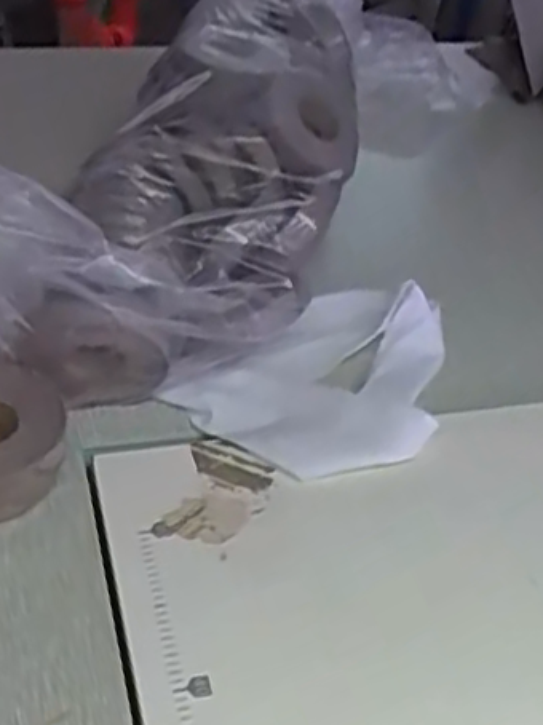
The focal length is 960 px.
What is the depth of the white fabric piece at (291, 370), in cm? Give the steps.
Endpoints: (156, 397), (443, 343)
Physical size ≈ 19.5 cm
Size in the image = √((443 - 156)² + (397 - 343)²) = 292 px
Distance = focal length · physical size / size in the image = 960 · 19.5 / 292 = 64.1 cm
